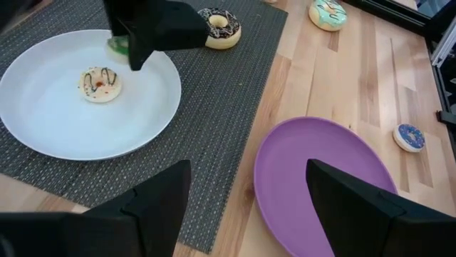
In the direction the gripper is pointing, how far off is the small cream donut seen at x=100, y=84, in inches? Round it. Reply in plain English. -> In the gripper's forward direction, the gap from the tips to the small cream donut seen at x=100, y=84 measures 7 inches.
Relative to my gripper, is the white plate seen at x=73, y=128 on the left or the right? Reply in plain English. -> The side of the gripper that the white plate seen at x=73, y=128 is on is the left.
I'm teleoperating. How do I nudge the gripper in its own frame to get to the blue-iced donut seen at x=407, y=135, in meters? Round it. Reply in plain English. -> Measured from the fingertips in the gripper frame, the blue-iced donut seen at x=407, y=135 lies 0.28 meters right, 0.08 meters down and 0.25 meters forward.
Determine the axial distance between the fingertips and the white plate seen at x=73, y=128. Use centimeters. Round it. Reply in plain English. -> The remaining forward travel before the fingers are even with the white plate seen at x=73, y=128 is 15 centimeters.
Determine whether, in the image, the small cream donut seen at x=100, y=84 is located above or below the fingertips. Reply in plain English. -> In the image, the small cream donut seen at x=100, y=84 is above the fingertips.
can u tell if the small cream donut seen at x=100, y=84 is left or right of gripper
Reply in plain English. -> To bring the tool in line with the small cream donut seen at x=100, y=84, nudge it left.
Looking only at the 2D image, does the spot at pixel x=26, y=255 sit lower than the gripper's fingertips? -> Yes.
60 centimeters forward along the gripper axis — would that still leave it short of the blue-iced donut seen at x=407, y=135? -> no
